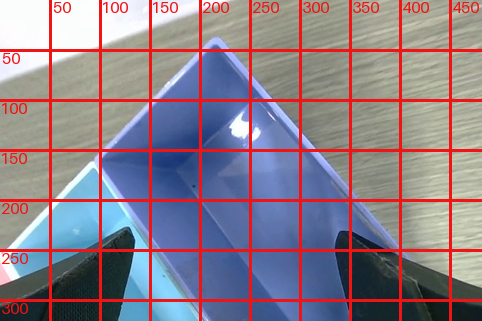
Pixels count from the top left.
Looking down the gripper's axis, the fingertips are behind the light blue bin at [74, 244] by 23 millimeters.
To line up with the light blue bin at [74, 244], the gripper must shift left.
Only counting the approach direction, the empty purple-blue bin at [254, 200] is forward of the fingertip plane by 42 millimeters.
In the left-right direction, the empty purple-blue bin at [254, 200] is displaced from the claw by 8 millimeters to the right.
